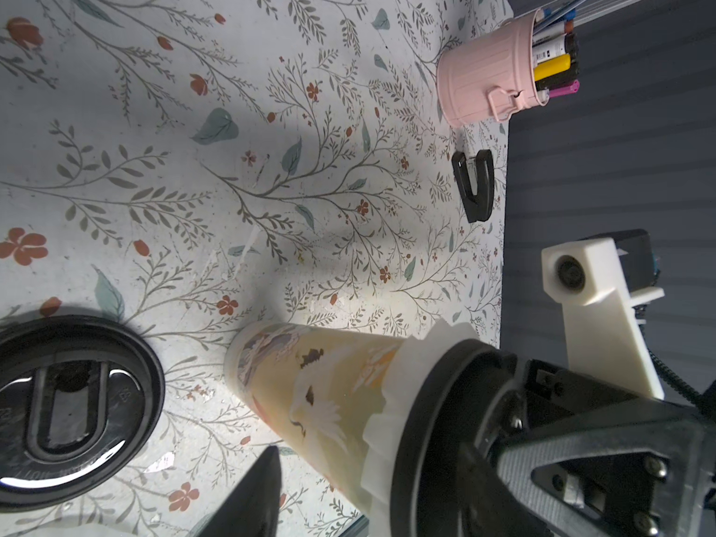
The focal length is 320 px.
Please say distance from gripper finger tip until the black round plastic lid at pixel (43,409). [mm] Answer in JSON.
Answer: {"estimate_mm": 159}
